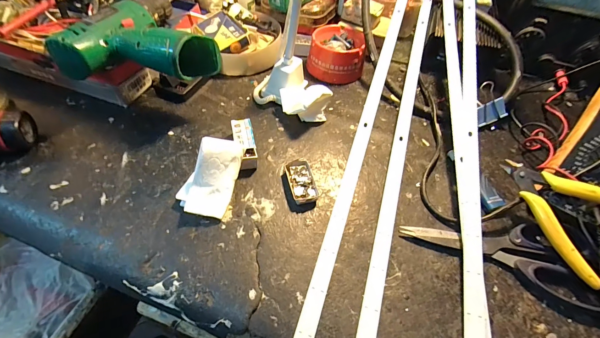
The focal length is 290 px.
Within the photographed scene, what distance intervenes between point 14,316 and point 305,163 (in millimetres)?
334

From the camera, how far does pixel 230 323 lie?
0.747 feet

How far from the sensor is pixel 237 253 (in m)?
0.256

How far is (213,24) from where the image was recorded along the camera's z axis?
1.381 ft

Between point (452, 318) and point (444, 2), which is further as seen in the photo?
point (444, 2)

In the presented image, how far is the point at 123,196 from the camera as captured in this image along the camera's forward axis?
285mm

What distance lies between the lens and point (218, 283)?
240mm

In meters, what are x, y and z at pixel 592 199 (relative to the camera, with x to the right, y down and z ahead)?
(0.265, 0.027, 0.262)

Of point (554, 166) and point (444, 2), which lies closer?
point (554, 166)

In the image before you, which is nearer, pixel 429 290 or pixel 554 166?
pixel 429 290

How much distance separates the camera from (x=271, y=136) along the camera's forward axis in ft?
1.136

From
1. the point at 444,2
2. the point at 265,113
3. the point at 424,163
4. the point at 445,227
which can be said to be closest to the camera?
the point at 445,227

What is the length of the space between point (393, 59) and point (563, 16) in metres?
0.229

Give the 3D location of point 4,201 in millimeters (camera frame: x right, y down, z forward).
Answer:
(-283, 31, 277)

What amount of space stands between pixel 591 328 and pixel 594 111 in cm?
20.3

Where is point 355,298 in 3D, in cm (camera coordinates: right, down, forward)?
(4.6, 10.9, 24.3)

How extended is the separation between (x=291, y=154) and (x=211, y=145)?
0.316ft

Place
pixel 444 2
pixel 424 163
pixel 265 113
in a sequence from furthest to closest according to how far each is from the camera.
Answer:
pixel 444 2 → pixel 265 113 → pixel 424 163

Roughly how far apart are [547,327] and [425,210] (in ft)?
0.427

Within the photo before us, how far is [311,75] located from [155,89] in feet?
0.717

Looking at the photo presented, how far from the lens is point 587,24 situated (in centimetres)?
40.1

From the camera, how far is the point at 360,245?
0.890ft

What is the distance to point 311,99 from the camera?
0.337 m
